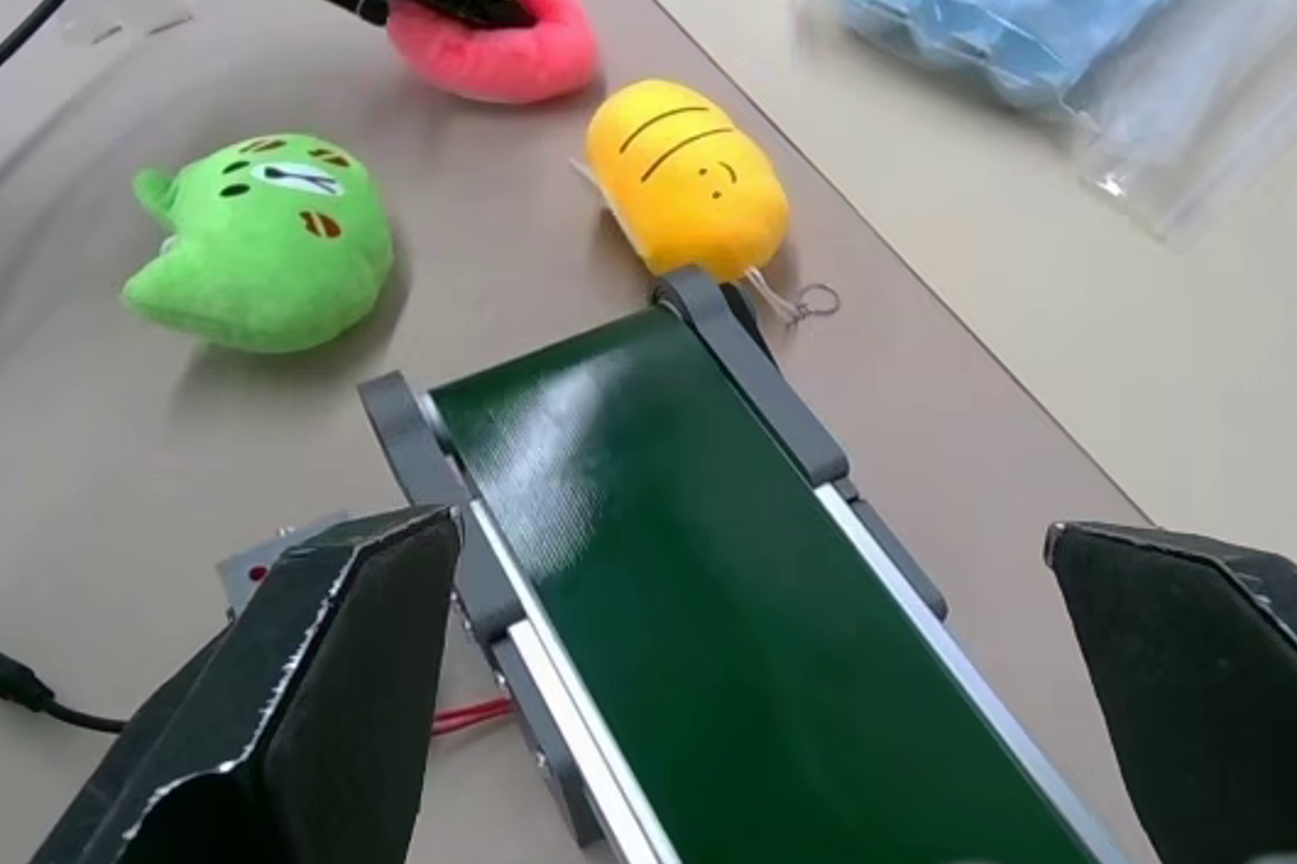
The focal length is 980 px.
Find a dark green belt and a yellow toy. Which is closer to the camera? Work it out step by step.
Dark green belt: at (811, 757), depth ≈ 21.1 cm
Yellow toy: at (691, 187), depth ≈ 35.7 cm
Compare the depths: 21.1 < 35.7
Closer: dark green belt
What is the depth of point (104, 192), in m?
0.41
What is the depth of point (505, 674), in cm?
22.9
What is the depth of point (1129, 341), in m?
0.39
